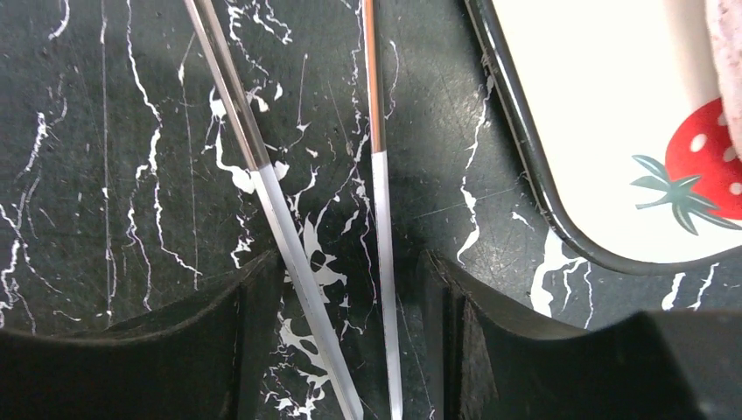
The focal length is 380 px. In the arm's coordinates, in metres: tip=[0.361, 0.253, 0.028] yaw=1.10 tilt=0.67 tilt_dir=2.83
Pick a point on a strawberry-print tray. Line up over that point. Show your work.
Strawberry-print tray: at (601, 66)
Going straight down, the gripper lands at: (354, 248)
Offset right in the picture: about 0.089 m
Offset up in the picture: about 0.072 m
Picture right, in the arm's axes = (cos(yaw), sin(yaw)) = (cos(1.10), sin(1.10)) = (0.454, 0.891)
Picture up, in the arm's axes = (-sin(yaw), cos(yaw)) = (-0.891, 0.454)
Move = offset right * picture right + offset up * picture up = 0.089 * (0.454, 0.891) + 0.072 * (-0.891, 0.454) = (-0.024, 0.112) m
New position = tip + move = (0.361, 0.253) + (-0.024, 0.112) = (0.337, 0.365) m
Length of the move = sqrt((-0.024)^2 + 0.112^2) = 0.115 m
Lined up before moving (within 0.02 m)? 0.115 >= 0.02, so no
